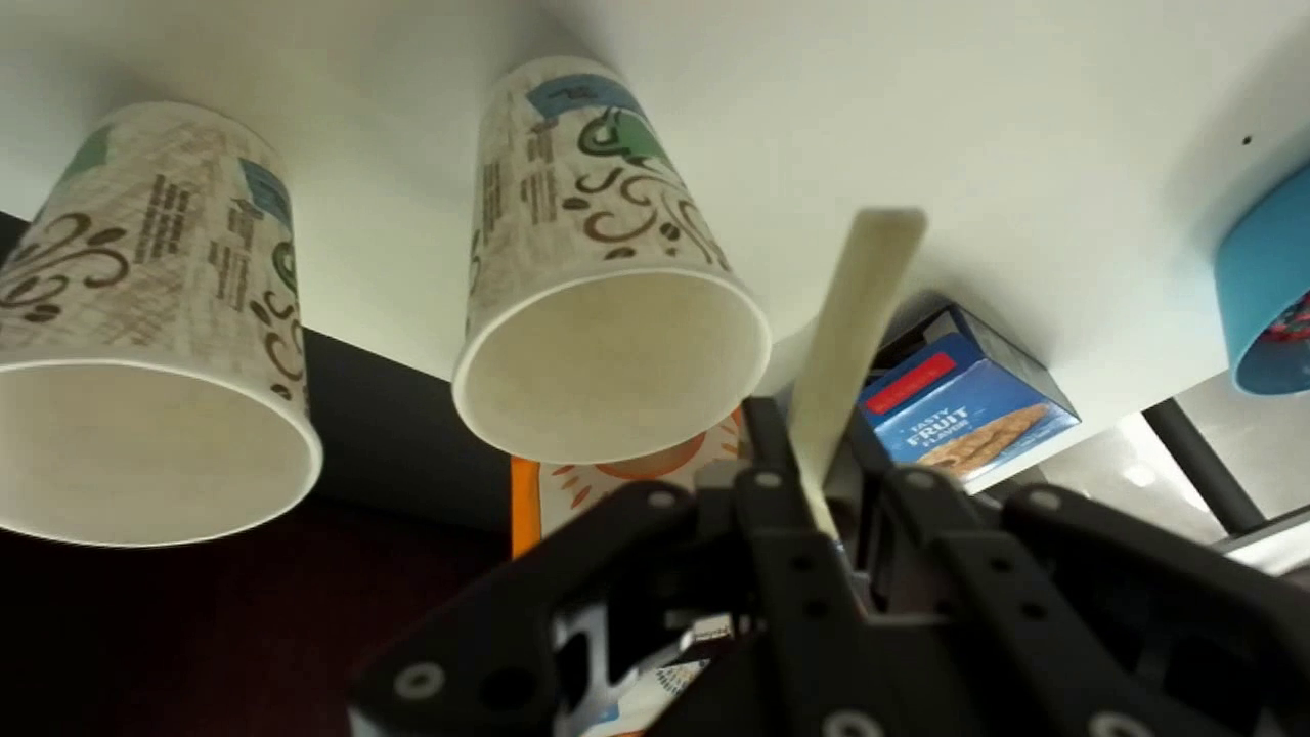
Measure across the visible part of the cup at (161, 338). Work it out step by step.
Real span ≈ 13.2 cm
Edges: (161, 102), (161, 544)
Span in the image = 544 - 102 = 442 px
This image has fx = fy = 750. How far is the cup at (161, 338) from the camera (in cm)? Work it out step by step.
Distance = focal length * real span / span in the image = 750 * 13.2 / 442 = 22.4 cm
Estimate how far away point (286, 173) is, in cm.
25.7
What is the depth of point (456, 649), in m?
0.088
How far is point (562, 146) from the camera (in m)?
0.213
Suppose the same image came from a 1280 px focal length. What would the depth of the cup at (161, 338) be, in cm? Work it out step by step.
Distance = focal length * real span / span in the image = 1280 * 13.2 / 442 = 38.2 cm
